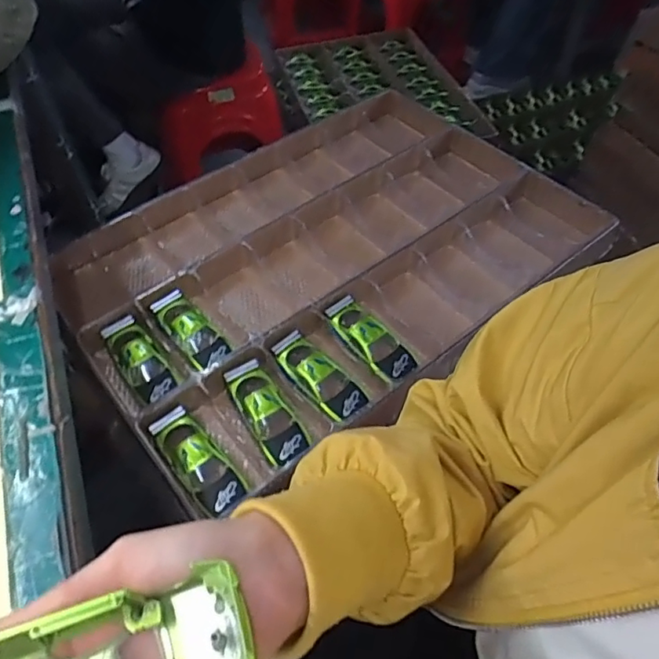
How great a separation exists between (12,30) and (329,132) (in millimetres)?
453

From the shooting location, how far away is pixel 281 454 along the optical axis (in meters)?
0.598

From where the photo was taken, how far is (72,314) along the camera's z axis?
816mm

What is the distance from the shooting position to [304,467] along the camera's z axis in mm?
334

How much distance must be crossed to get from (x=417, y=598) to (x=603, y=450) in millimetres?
127

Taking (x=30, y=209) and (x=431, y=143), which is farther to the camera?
(x=431, y=143)

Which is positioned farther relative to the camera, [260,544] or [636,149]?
[636,149]

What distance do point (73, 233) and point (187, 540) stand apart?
1336 mm

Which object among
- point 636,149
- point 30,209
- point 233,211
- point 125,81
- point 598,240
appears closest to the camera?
point 30,209

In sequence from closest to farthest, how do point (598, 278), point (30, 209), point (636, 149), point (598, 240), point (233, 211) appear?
1. point (598, 278)
2. point (30, 209)
3. point (598, 240)
4. point (233, 211)
5. point (636, 149)

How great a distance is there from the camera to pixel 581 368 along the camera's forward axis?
0.911 ft

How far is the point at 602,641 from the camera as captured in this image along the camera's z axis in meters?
0.226

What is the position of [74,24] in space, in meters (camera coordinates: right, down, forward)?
(-0.579, -0.693, 1.293)

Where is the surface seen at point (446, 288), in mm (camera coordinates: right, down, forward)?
(147, -52, 720)

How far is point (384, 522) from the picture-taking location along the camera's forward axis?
0.931ft

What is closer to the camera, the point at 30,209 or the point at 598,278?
the point at 598,278

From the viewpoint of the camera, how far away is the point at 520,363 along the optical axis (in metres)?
0.326

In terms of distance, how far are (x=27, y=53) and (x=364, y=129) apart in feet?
2.050

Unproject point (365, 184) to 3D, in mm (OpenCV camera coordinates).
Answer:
(54, -216, 847)

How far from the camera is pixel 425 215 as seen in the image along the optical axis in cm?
84.3

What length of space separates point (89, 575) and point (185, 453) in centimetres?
36.9

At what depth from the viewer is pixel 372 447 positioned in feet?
1.002

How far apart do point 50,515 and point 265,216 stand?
548 mm
